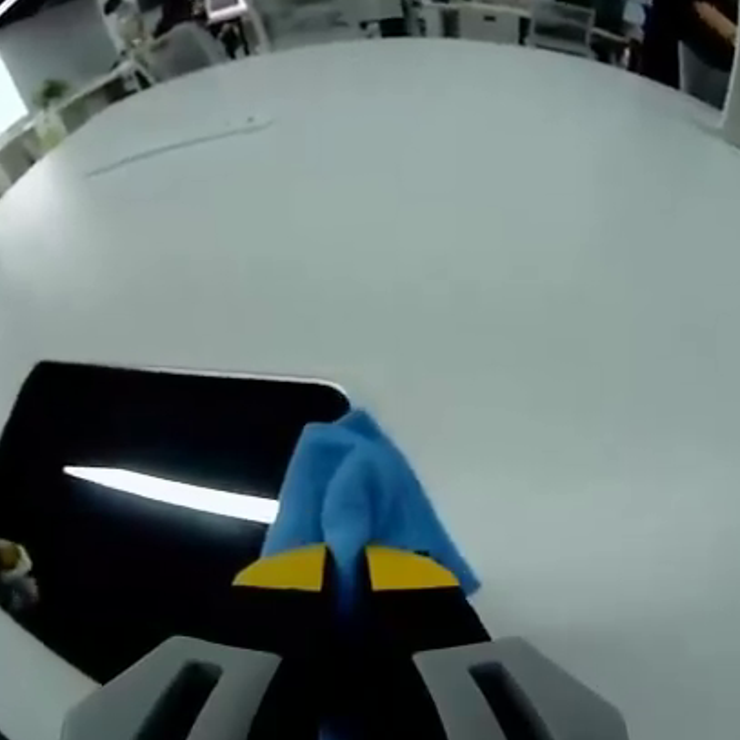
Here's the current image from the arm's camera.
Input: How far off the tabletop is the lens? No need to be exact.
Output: The camera is at 147 mm.
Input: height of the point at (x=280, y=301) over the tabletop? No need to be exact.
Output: Its height is 0 mm.
